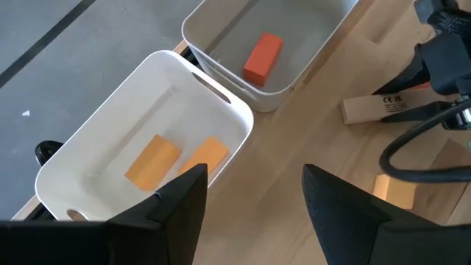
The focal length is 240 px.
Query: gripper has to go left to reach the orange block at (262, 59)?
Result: no
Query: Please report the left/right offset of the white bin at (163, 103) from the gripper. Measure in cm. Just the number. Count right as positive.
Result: -11.0
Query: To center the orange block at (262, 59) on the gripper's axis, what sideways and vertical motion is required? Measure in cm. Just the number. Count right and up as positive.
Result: (2.0, 4.2)
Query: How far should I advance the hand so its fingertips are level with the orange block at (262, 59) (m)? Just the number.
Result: 0.215
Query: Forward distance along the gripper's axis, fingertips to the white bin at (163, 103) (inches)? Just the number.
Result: 8.5
